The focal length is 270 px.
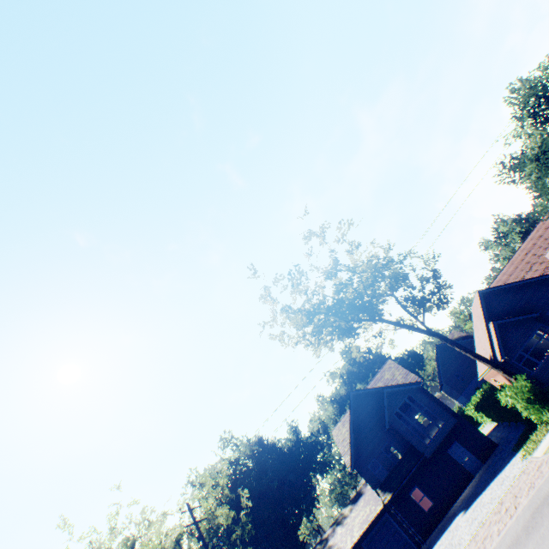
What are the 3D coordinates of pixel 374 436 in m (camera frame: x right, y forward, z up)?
(9.69, 26.62, -15.68)

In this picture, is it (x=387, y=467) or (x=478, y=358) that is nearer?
(x=478, y=358)

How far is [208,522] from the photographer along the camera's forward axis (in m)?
30.5

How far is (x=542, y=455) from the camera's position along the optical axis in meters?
13.4

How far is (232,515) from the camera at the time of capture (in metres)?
29.1

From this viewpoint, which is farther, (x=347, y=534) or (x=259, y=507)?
(x=259, y=507)

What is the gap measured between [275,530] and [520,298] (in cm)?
4833

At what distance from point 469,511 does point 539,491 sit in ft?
29.1

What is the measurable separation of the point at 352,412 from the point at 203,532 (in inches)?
805

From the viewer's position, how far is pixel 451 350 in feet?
173

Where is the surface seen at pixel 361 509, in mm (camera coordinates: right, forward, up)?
(8227, 25938, -22168)

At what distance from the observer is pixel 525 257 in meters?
30.2

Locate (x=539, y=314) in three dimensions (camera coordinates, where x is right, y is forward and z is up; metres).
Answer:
(23.98, 24.80, -3.60)

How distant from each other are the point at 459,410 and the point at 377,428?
178ft

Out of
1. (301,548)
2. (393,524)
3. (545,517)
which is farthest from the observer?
(301,548)

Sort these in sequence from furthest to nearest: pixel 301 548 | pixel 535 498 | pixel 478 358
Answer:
1. pixel 301 548
2. pixel 478 358
3. pixel 535 498

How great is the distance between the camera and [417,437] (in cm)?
2419

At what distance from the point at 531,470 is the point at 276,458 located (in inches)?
2036

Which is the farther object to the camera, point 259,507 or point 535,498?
point 259,507

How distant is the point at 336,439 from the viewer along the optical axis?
31.1m

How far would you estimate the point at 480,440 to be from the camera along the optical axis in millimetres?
23078

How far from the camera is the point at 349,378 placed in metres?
68.4

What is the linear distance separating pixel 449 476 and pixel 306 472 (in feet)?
124
